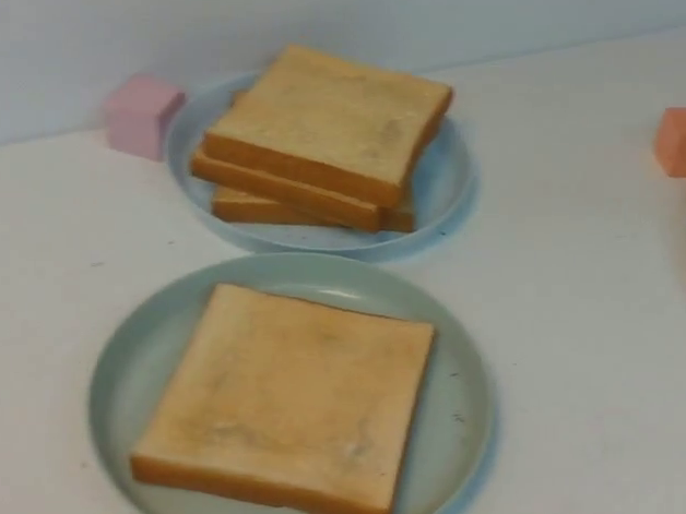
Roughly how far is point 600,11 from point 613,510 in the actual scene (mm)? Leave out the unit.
446
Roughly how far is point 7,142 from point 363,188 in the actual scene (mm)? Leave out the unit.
232
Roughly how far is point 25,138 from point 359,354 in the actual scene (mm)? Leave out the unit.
280
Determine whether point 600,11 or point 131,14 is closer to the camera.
point 131,14
